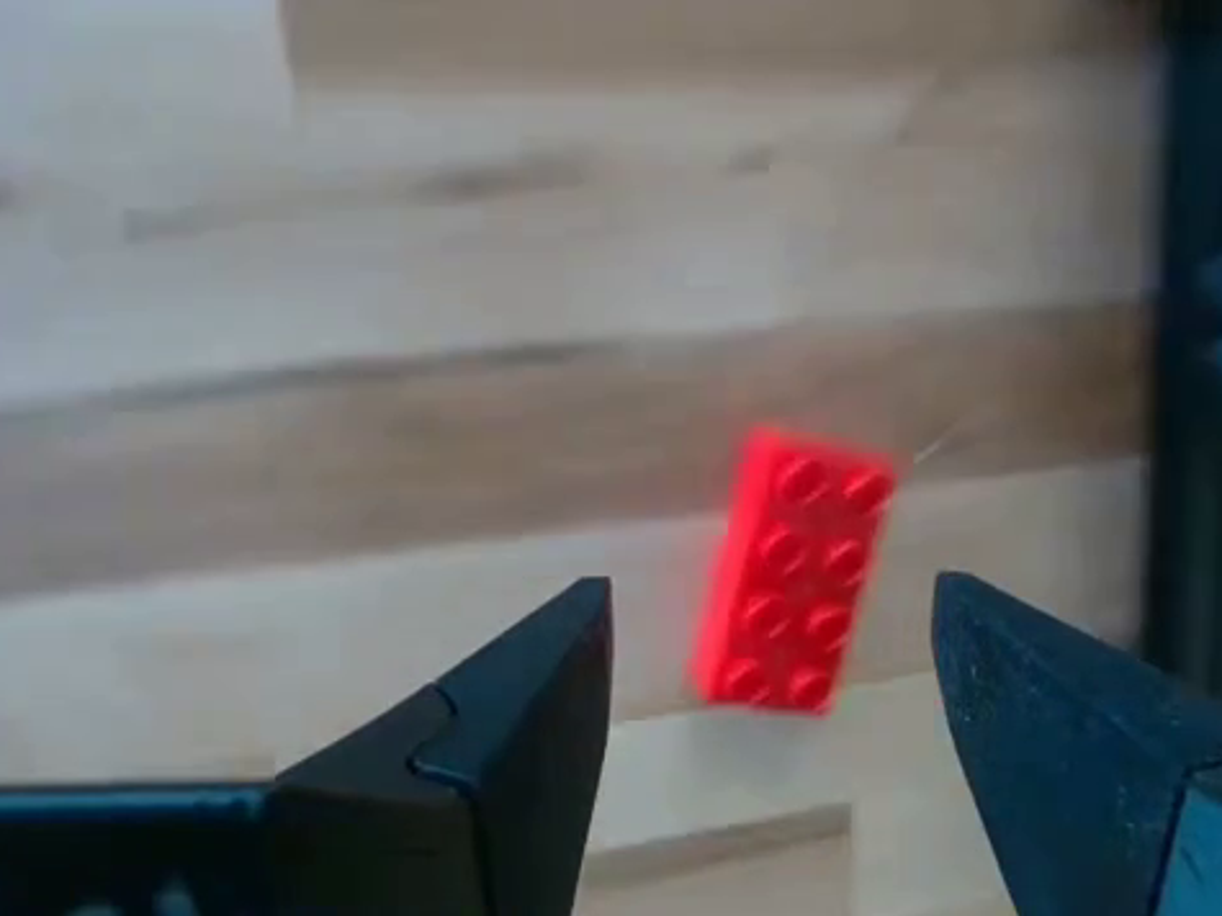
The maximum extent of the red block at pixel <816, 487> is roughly 2.5 in.
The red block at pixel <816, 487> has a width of 1.4 in.
